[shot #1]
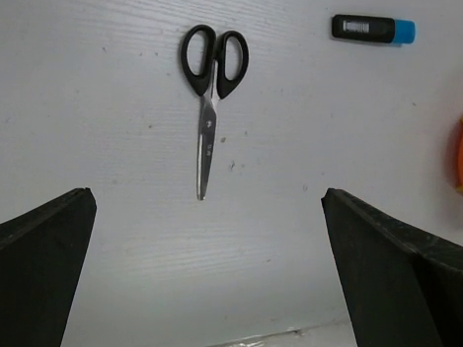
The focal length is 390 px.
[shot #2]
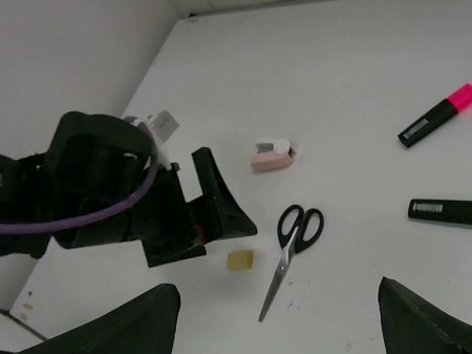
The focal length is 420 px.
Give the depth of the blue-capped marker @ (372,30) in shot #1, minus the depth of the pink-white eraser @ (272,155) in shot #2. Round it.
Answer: -18 cm
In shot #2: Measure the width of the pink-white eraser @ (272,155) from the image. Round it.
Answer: 4 cm
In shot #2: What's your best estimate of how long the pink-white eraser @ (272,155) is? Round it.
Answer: 6 cm
